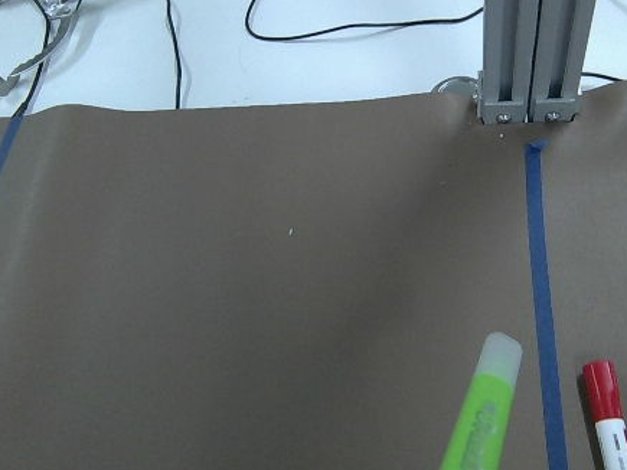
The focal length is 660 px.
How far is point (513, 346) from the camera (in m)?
0.275
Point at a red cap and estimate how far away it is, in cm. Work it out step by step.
Location: (601, 384)
Edge pixels: (597, 362), (608, 418)
Apparent size = sqrt((608 - 597)^2 + (418 - 362)^2) = 57 px
Real size: about 2.9 cm
Distance from the camera = focal length * real size / apparent size = 660 * 2.9 / 57 = 33.6 cm
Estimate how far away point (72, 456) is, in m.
0.385
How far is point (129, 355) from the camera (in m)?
0.414
